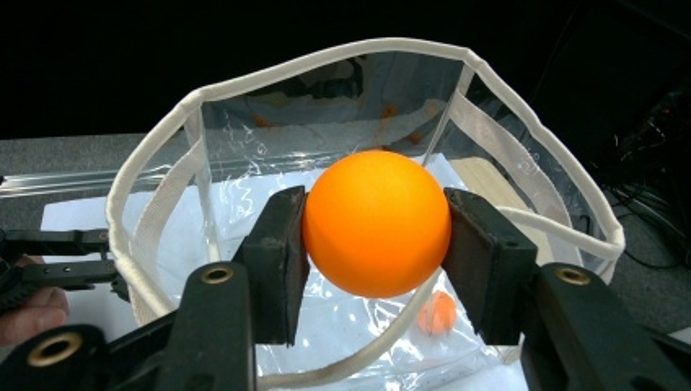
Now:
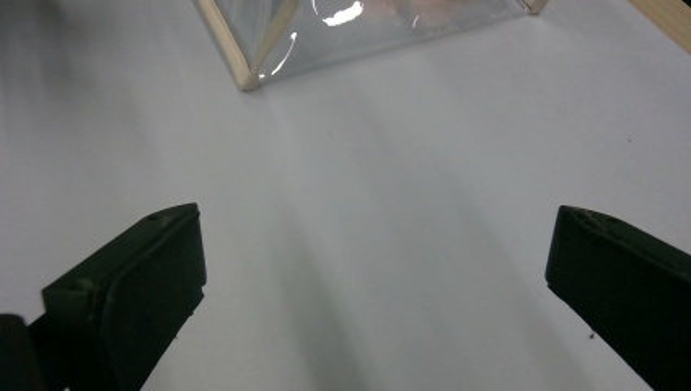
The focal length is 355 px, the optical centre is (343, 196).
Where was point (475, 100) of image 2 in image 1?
out of view
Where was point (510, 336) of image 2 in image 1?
out of view
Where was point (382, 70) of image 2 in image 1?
out of view
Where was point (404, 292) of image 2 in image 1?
out of view
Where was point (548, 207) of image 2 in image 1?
out of view
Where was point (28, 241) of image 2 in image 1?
out of view
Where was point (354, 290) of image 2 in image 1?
out of view
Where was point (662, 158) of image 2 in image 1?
out of view
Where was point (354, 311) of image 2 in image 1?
out of view
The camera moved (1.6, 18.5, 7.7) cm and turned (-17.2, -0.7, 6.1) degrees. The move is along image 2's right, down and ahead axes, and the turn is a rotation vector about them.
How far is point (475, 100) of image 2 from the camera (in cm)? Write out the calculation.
Match in image 1: out of view, so can't triangulate
Estimated depth: about 23.9 cm
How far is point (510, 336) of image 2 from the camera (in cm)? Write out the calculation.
Match in image 1: out of view, so can't triangulate
Estimated depth: about 17.4 cm
